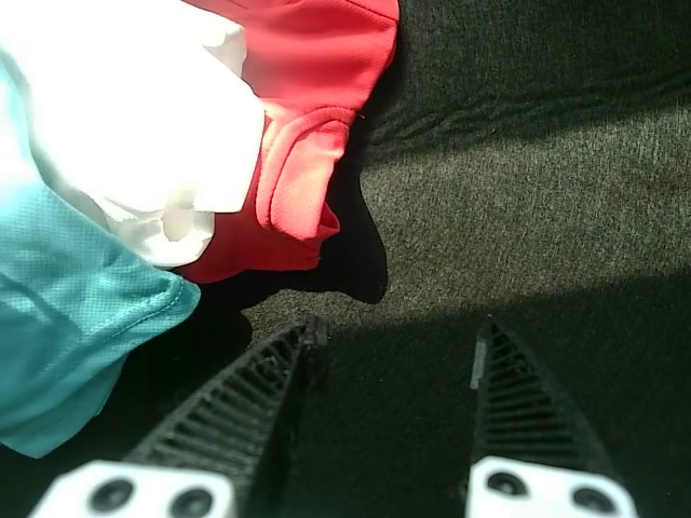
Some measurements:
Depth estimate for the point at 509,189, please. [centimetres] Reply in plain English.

I'd estimate 26cm.

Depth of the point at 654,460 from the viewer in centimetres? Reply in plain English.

Roughly 25cm from the viewpoint.

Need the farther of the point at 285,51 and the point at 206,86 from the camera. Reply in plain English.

It's the point at 285,51.

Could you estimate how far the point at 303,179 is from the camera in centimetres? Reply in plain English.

Roughly 19cm.

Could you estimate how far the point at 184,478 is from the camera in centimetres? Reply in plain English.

Roughly 8cm.

